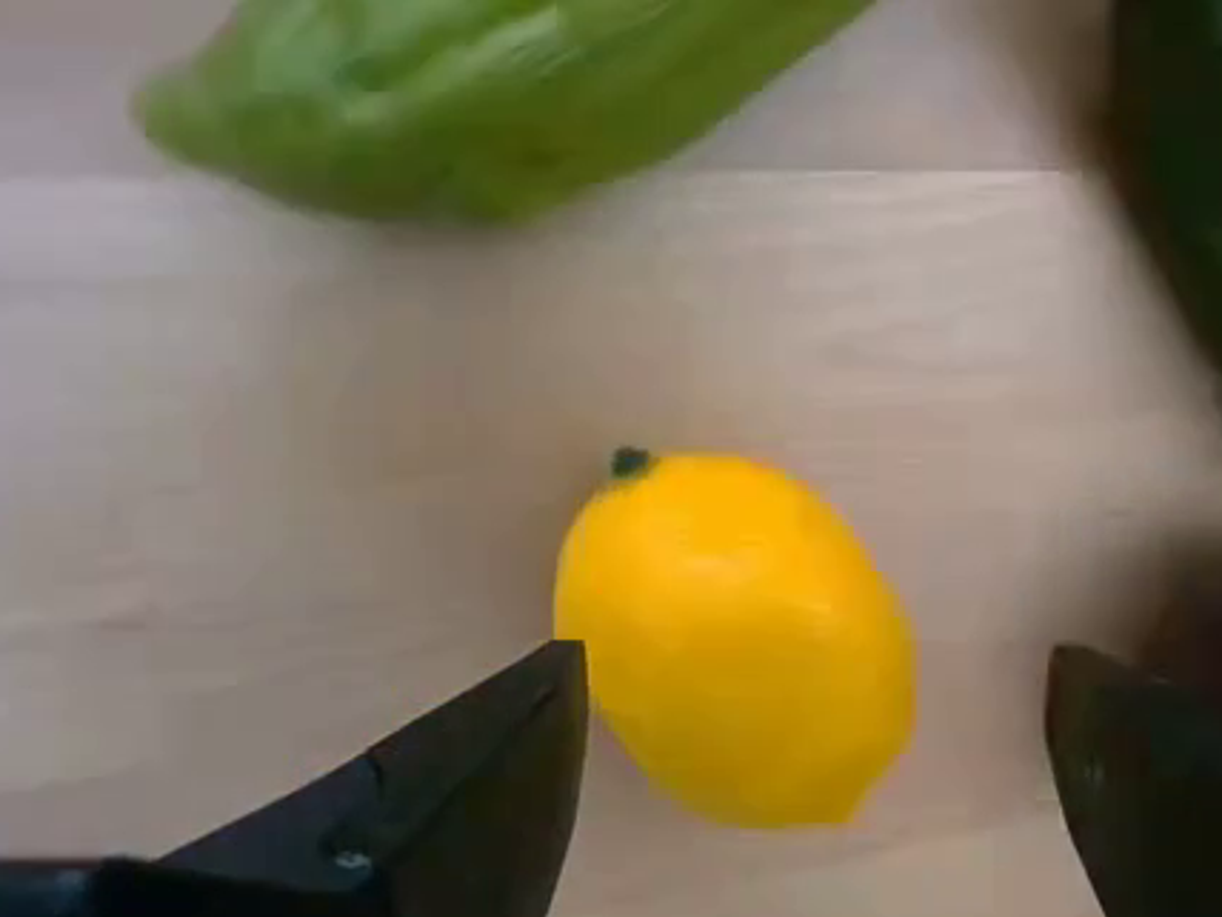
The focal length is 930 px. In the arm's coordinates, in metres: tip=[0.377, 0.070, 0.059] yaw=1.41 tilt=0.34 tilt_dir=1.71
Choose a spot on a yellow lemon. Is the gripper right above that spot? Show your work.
Yellow lemon: pixel (738, 635)
Where the gripper would land: (723, 622)
Gap right in the image ≈ 0.002 m
Gap up in the image ≈ -0.002 m
Image right, in the arm's axes = (cos(yaw), sin(yaw)) = (cos(1.41), sin(1.41)) = (0.160, 0.987)
Image up, in the arm's axes = (-sin(yaw), cos(yaw)) = (-0.987, 0.160)
Move = gap right × image right + gap up × image up = 0.002 × (0.160, 0.987) + (-0.002) × (-0.987, 0.160) = (0.002, 0.002) m
New position = tip + move = (0.377, 0.070) + (0.002, 0.002) = (0.379, 0.072) m
Distance to move = √(0.002² + 0.002²) = 0.003 m
Lined up (within 0.02 m)? 0.003 < 0.02, so yes
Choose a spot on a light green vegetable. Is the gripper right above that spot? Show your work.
Light green vegetable: pixel (481, 89)
Where the gripper would land: (723, 622)
Gap right in the image ≈ -0.030 m
Gap up in the image ≈ 0.067 m
Image right, in the arm's axes = (cos(yaw), sin(yaw)) = (cos(1.41), sin(1.41)) = (0.160, 0.987)
Image up, in the arm's axes = (-sin(yaw), cos(yaw)) = (-0.987, 0.160)
Move = gap right × image right + gap up × image up = -0.030 × (0.160, 0.987) + 0.067 × (-0.987, 0.160) = (-0.071, -0.019) m
New position = tip + move = (0.377, 0.070) + (-0.071, -0.019) = (0.306, 0.051) m
Distance to move = √((-0.071)² + (-0.019)²) = 0.073 m
Lined up (within 0.02 m)? 0.073 ≥ 0.02, so no
